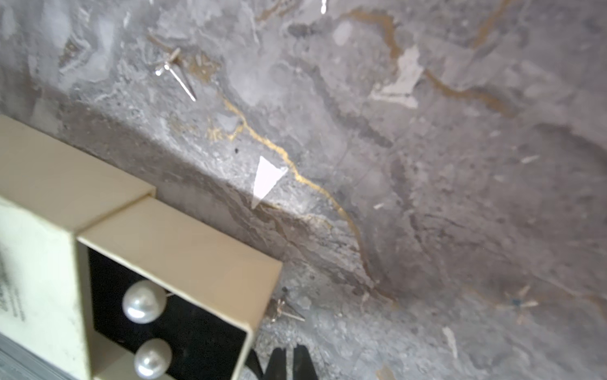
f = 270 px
> How much distance separates the camera from the surface at (322, 303)?
Options: 107 mm | 59 mm
107 mm
> The surface at (48, 267) and the surface at (173, 346): which of them is farther from the lens?
Options: the surface at (48, 267) | the surface at (173, 346)
the surface at (173, 346)
> The surface at (327, 96) or the surface at (103, 106): which one is nearer the camera?
Options: the surface at (327, 96) | the surface at (103, 106)
the surface at (327, 96)
> Work out how far the surface at (298, 216) is from the camera's viewpoint.
Options: 171 mm | 97 mm
97 mm
> Range to the surface at (8, 52)?
Options: 25 mm | 41 mm | 106 mm | 66 mm
106 mm
